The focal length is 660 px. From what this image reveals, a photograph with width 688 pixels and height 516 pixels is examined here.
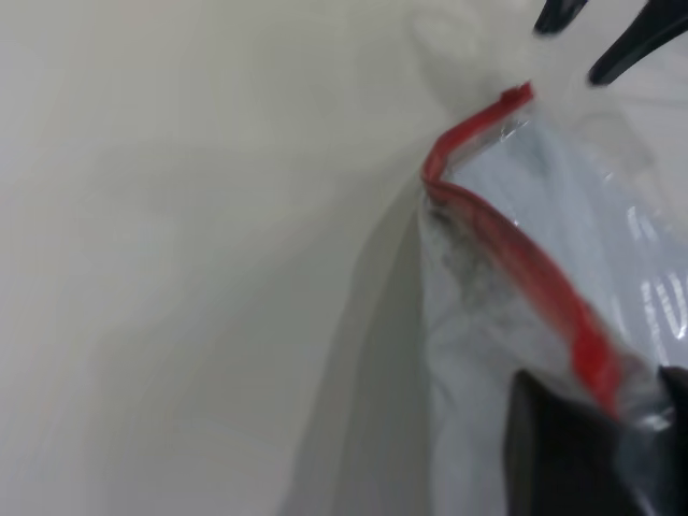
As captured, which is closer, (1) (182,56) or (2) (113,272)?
(2) (113,272)

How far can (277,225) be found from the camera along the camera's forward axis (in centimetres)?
31.0

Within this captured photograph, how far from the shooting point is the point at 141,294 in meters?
0.277

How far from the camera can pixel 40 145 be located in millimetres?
300

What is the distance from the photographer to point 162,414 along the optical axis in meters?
0.253

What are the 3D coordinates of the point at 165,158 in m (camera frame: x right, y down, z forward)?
(-0.088, -0.051, 0.314)

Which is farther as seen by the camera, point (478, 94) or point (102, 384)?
point (478, 94)

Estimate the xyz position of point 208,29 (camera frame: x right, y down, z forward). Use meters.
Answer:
(-0.078, -0.129, 0.362)

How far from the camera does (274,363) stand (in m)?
0.273

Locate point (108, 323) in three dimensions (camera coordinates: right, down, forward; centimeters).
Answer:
(-9.8, 2.3, 26.7)

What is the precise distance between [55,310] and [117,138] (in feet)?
0.303

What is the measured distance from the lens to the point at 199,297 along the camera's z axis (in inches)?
11.09

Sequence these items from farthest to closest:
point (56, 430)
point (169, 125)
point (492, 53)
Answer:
point (492, 53) → point (169, 125) → point (56, 430)

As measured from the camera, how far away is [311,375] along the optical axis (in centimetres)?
27.4

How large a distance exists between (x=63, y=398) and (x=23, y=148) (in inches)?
4.69

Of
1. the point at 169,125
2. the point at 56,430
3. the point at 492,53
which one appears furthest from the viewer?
the point at 492,53

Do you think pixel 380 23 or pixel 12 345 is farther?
pixel 380 23

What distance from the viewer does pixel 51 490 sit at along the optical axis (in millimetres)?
234

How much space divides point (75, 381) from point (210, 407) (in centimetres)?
5.1

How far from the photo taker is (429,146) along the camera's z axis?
0.358 metres

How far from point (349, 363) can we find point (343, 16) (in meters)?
0.220

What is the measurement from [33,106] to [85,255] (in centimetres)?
8.5

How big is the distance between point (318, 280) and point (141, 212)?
8.5 centimetres
